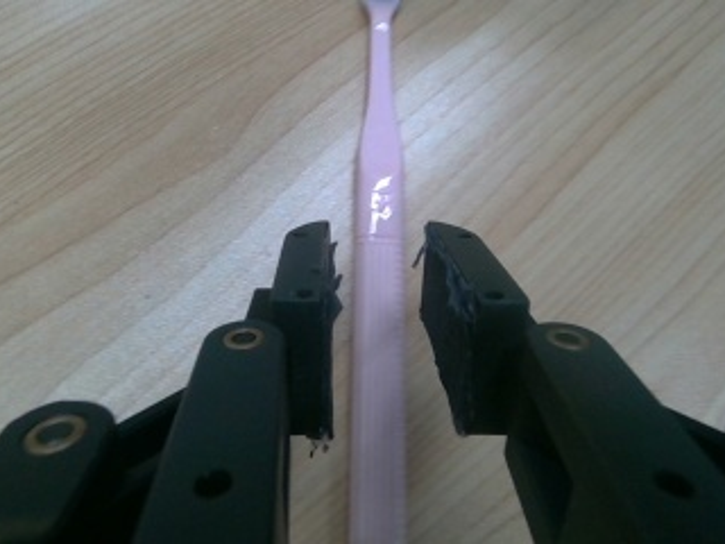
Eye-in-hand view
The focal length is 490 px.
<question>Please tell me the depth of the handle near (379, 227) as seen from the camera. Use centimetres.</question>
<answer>Roughly 13.5 centimetres</answer>
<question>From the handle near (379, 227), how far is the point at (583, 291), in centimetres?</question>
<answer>Roughly 6.0 centimetres</answer>
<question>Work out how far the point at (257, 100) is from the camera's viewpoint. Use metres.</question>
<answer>Roughly 0.139 metres</answer>
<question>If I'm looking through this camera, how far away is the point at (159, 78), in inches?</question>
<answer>Roughly 5.4 inches</answer>
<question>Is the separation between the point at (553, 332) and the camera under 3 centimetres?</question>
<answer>No</answer>
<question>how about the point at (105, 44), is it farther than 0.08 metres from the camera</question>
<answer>Yes</answer>
